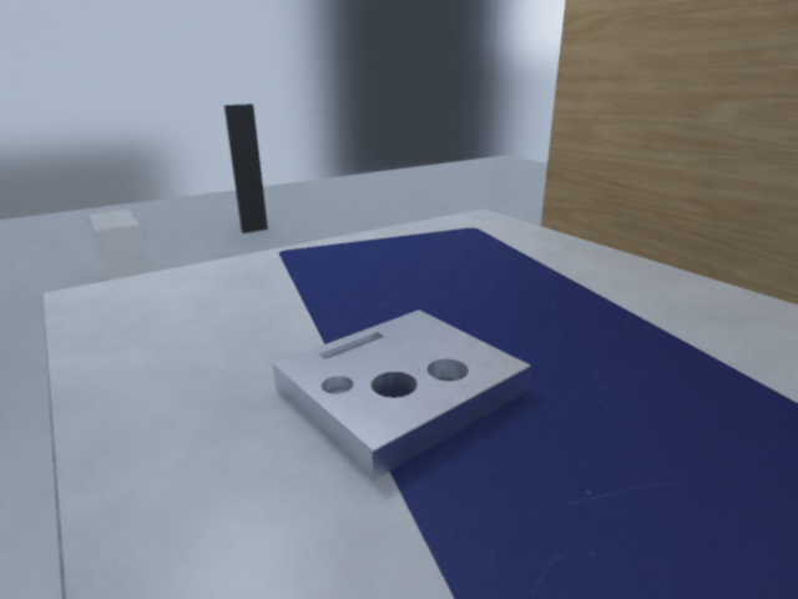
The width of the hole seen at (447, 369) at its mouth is 0.03 m.
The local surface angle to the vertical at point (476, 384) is 89°.
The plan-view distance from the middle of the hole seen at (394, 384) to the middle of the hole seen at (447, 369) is 0.04 m.
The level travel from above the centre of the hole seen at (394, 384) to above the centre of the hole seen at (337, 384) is 0.03 m.
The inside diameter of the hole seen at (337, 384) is 0.02 m.
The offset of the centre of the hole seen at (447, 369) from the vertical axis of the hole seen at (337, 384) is 0.07 m.
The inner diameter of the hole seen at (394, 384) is 0.03 m.
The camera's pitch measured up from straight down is 66°.
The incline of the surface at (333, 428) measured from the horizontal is 90°.
